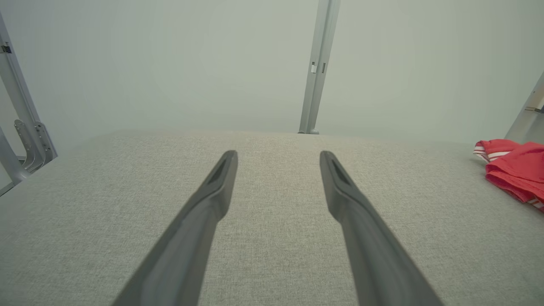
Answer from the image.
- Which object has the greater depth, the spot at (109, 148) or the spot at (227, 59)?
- Between the spot at (109, 148) and the spot at (227, 59), the more distant from the lens is the spot at (227, 59).
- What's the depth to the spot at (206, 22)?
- The spot at (206, 22) sits 25 in from the camera.
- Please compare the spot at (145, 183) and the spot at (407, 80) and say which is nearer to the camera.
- Between the spot at (145, 183) and the spot at (407, 80), the one that comes first in depth is the spot at (145, 183).
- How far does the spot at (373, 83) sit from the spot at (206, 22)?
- Taking depth into account, the spot at (206, 22) and the spot at (373, 83) are 25 in apart.
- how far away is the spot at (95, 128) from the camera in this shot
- The estimated depth of the spot at (95, 128) from the camera is 31 in.
